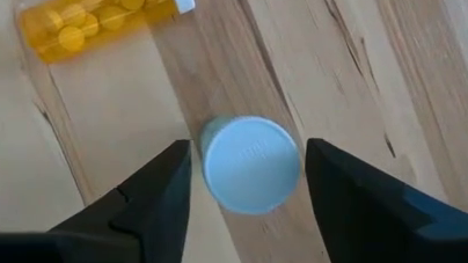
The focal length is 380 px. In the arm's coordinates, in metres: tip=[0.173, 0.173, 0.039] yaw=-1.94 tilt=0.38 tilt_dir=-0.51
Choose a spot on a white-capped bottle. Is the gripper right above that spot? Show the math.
White-capped bottle: pixel (247, 162)
Spot straight below the gripper: (255, 153)
Offset right in the picture ≈ -0.003 m
Offset up in the picture ≈ -0.001 m
Picture right, in the arm's axes = (cos(yaw), sin(yaw)) = (cos(-1.94), sin(-1.94)) = (-0.361, -0.933)
Picture up, in the arm's axes = (-sin(yaw), cos(yaw)) = (0.933, -0.361)
Move = offset right × picture right + offset up × picture up = -0.003 × (-0.361, -0.933) + (-0.001) × (0.933, -0.361) = (0.000, 0.003) m
New position = tip + move = (0.173, 0.173) + (0.000, 0.003) = (0.173, 0.176) m
Length of the move = √(0.000² + 0.003²) = 0.003 m
Lined up (within 0.02 m)? 0.003 < 0.02, so yes
